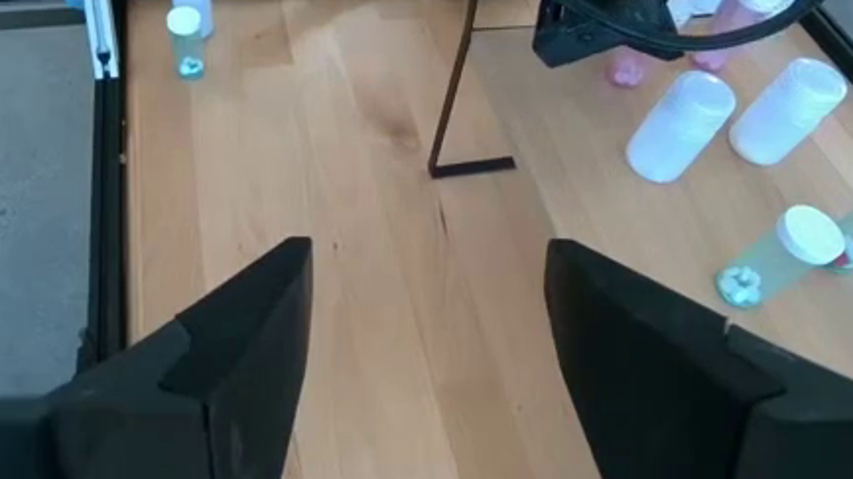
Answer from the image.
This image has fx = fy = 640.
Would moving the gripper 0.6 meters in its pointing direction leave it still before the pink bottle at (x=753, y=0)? No
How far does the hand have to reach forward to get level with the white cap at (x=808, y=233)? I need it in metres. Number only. 0.154
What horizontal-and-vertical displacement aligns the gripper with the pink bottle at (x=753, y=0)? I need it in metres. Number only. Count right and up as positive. (0.213, 0.009)
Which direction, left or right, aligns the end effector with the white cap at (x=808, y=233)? right
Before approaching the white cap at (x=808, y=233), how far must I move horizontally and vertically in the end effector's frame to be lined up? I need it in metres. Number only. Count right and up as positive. (0.178, -0.074)
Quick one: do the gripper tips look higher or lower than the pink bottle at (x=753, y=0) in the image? Lower
